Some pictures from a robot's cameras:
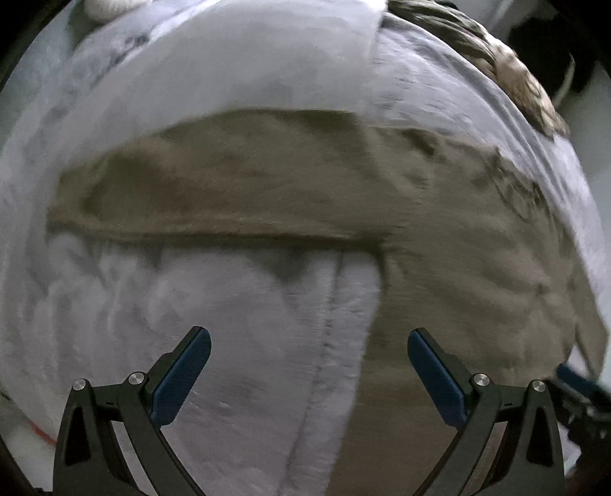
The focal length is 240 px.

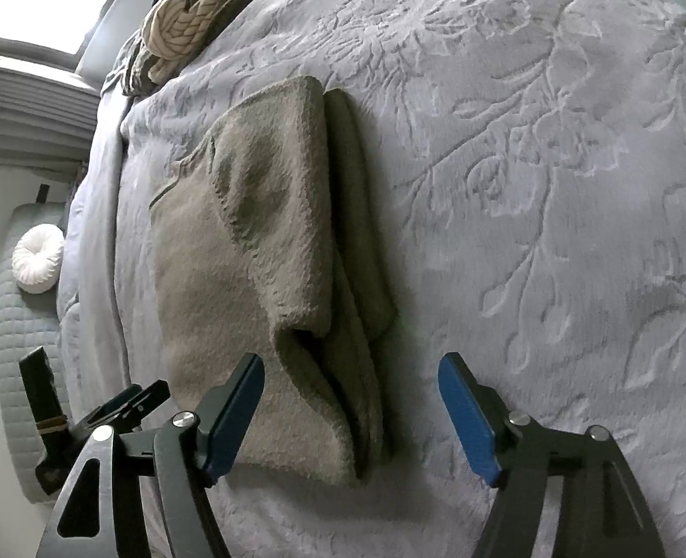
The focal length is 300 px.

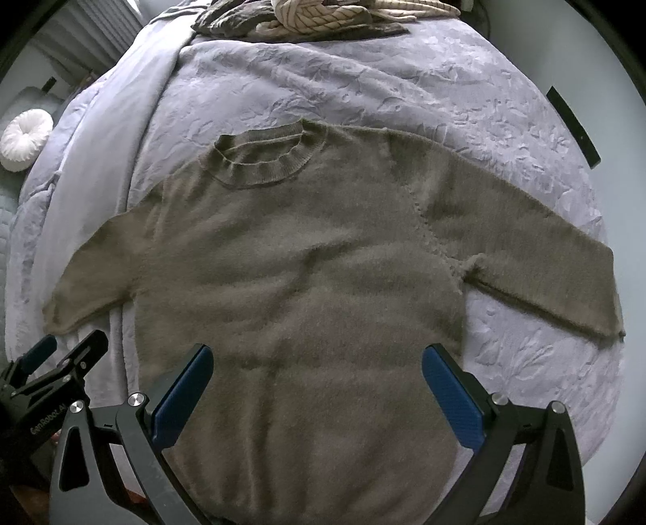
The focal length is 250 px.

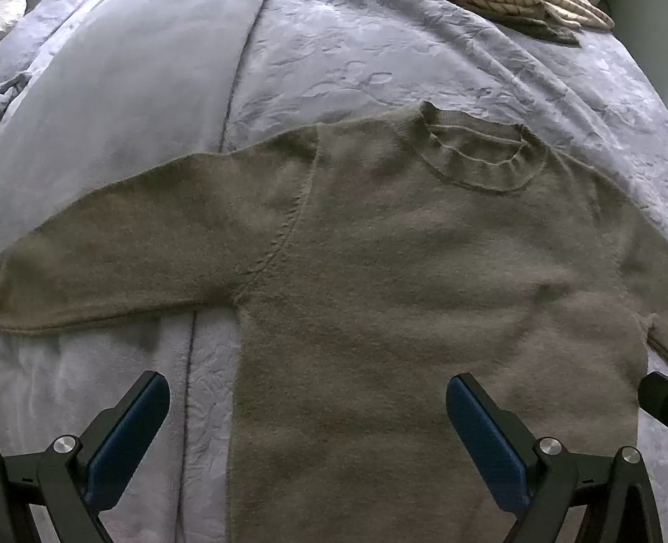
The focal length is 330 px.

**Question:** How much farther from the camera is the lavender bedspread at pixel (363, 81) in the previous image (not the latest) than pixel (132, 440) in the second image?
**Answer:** 20.2 cm

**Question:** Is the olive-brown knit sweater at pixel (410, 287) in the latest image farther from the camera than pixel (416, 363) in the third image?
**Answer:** yes

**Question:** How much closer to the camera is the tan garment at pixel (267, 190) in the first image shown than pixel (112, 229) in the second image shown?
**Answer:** 31.3 cm

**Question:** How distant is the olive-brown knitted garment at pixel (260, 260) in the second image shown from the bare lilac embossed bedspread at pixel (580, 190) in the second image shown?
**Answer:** 16.5 cm

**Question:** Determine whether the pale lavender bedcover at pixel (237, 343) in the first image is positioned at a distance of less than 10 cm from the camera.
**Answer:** no

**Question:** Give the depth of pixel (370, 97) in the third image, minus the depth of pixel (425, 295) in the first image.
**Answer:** 7.0 cm

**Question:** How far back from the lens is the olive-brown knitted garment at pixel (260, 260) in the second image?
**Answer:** 17.0 cm

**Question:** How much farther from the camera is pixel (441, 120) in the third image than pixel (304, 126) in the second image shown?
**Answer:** 9.2 cm

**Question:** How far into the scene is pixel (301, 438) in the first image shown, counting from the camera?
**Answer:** 15.9 cm

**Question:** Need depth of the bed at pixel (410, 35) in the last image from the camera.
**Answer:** 35.1 cm

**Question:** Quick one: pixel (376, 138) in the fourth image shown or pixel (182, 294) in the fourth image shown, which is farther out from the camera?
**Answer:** pixel (376, 138) in the fourth image shown

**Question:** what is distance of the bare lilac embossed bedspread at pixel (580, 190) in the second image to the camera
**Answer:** 9.0 cm

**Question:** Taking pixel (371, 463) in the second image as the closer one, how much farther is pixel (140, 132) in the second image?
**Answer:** 31.8 cm

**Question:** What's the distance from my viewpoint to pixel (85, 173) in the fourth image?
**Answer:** 27.9 cm

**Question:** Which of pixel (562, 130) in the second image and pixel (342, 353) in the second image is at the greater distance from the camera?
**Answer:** pixel (342, 353) in the second image

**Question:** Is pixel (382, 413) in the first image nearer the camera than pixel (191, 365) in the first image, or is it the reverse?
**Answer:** pixel (191, 365) in the first image

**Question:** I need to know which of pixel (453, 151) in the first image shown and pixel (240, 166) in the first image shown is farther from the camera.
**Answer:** pixel (453, 151) in the first image shown

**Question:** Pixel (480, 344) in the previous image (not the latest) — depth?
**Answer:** 21.4 cm

